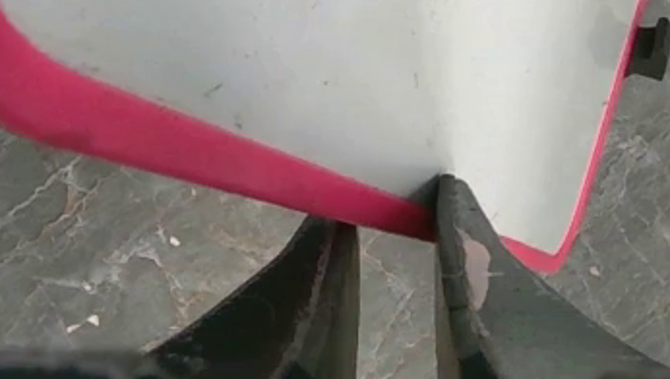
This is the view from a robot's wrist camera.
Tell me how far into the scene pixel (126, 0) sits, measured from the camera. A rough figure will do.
7 centimeters
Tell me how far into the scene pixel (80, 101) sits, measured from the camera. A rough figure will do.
7 centimeters
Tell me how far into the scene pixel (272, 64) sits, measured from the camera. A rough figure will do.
9 centimeters
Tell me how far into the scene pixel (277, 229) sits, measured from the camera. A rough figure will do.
27 centimeters
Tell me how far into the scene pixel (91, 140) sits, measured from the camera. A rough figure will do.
7 centimeters
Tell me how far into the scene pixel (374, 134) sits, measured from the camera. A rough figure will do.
12 centimeters
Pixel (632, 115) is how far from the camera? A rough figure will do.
32 centimeters
